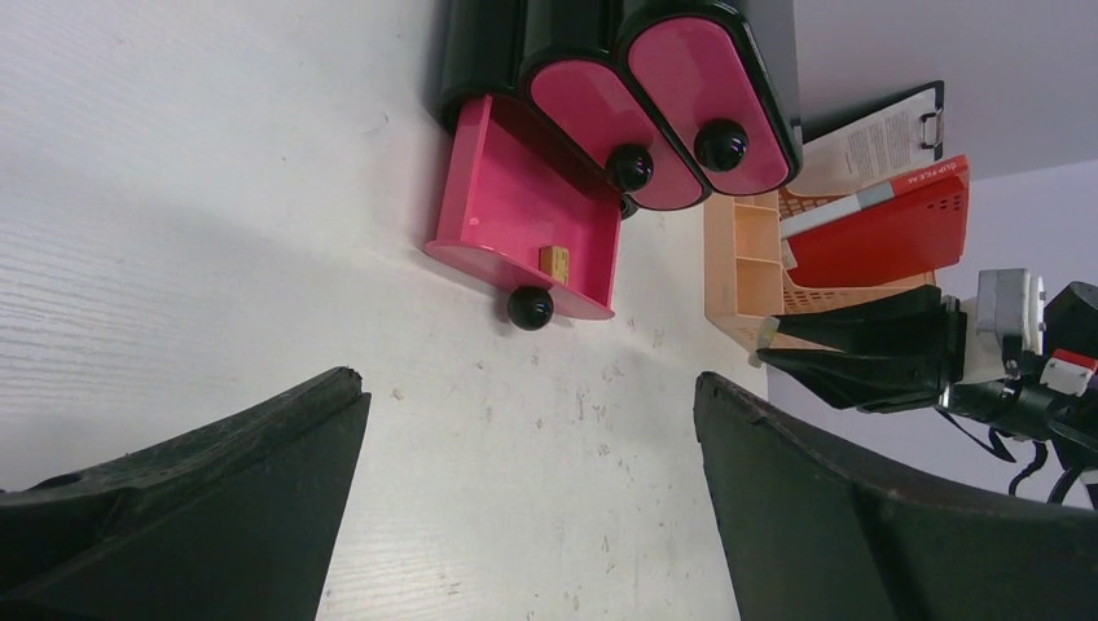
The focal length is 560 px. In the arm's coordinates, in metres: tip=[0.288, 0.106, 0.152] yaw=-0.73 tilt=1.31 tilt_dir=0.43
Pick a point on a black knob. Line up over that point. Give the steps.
Black knob: at (721, 136)
Spot straight below the gripper: (234, 395)
Gap right in the picture ≈ 0.170 m
Gap up in the picture ≈ 0.149 m
Picture right, in the arm's axes = (cos(yaw), sin(yaw)) = (cos(-0.73), sin(-0.73)) = (0.745, -0.667)
Picture up, in the arm's axes = (-sin(yaw), cos(yaw)) = (0.667, 0.745)
Move = gap right × picture right + gap up × picture up = 0.170 × (0.745, -0.667) + 0.149 × (0.667, 0.745) = (0.226, -0.002) m
Target = tip + move = (0.288, 0.106) + (0.226, -0.002) = (0.514, 0.104) m
Distance to move = √(0.226² + (-0.002)²) = 0.226 m
Lined up already (within 0.02 m)? 0.226 ≥ 0.02, so no
